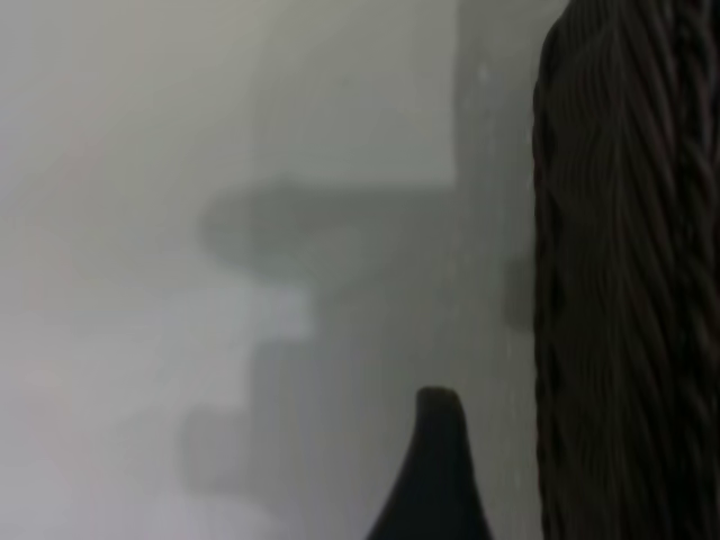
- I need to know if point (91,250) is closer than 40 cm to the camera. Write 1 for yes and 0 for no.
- 1
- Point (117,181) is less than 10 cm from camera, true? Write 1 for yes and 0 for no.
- 0
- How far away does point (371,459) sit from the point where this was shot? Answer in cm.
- The z-distance from the camera to point (371,459) is 23.5 cm.
